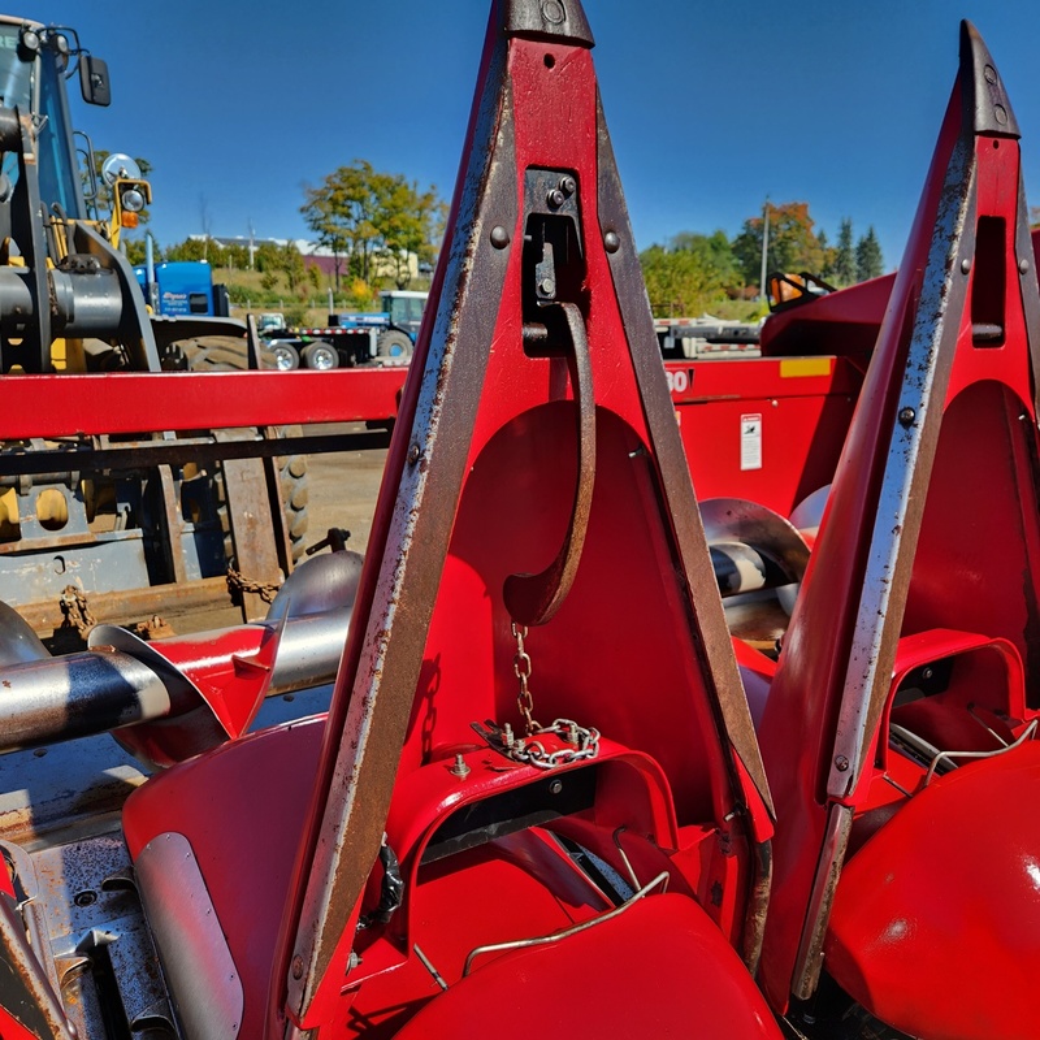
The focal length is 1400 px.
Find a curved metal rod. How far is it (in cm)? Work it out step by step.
Location: (563, 568)
Opposite edges: (542, 623), (576, 306)
Apparent size = √((576 - 542)² + (623 - 306)²) = 319 px
True size ≈ 27.3 cm
Distance = focal length · true size / apparent size = 1400 · 27.3 / 319 = 119.8 cm
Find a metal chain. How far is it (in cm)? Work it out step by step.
Location: (534, 728)
Opposite edges: (510, 623), (560, 765)
Apparent size = √((560 - 510)² + (765 - 623)²) = 151 px
True size ≈ 13.8 cm
Distance = focal length · true size / apparent size = 1400 · 13.8 / 151 = 127.9 cm
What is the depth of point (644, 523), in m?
1.294
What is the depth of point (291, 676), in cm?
185.9
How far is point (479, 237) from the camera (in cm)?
116.4
